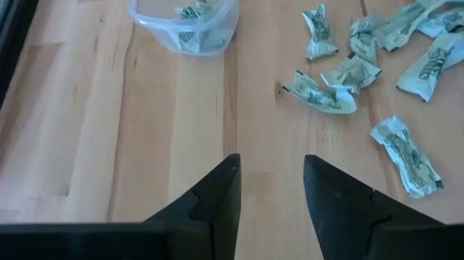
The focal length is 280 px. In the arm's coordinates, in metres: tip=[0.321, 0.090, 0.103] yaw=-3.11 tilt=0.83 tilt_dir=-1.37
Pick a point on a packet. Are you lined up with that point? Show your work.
Packet: at (420, 178)
Going straight down, the gripper lands at: (289, 205)
Gap right in the image ≈ 0.088 m
Gap up in the image ≈ 0.014 m
Image right, in the arm's axes = (cos(yaw), sin(yaw)) = (cos(-3.11), sin(-3.11)) = (-1.000, -0.032)
Image up, in the arm's axes = (-sin(yaw), cos(yaw)) = (0.032, -1.000)
Move = gap right · image right + gap up · image up = 0.088 · (-1.000, -0.032) + 0.014 · (0.032, -1.000) = (-0.088, -0.017) m
Goal = tip + move = (0.321, 0.090) + (-0.088, -0.017) = (0.233, 0.073) m
Distance to move = √((-0.088)² + (-0.017)²) = 0.090 m
Lined up (within 0.02 m)? 0.090 ≥ 0.02, so no
